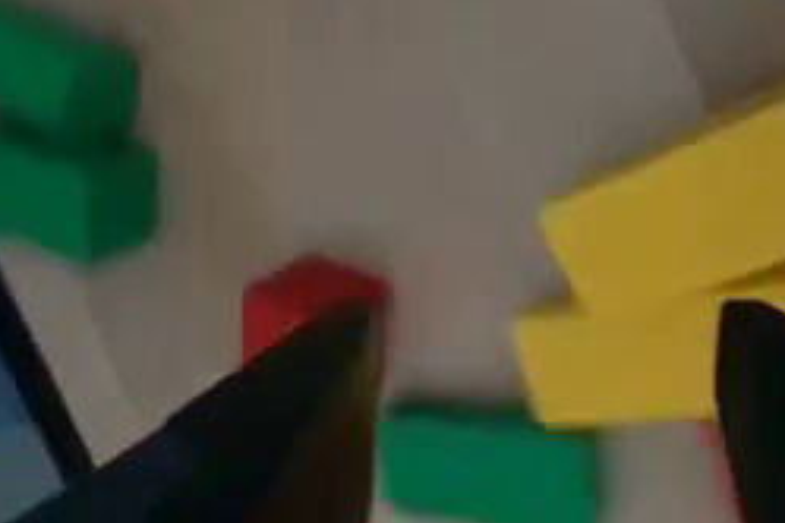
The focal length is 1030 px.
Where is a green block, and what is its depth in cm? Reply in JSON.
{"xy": [477, 467], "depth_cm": 26.2}
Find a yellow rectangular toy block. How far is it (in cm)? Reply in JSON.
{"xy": [742, 200], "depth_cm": 20.0}
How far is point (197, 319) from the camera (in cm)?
30.9
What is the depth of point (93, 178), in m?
0.277
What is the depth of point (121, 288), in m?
0.319
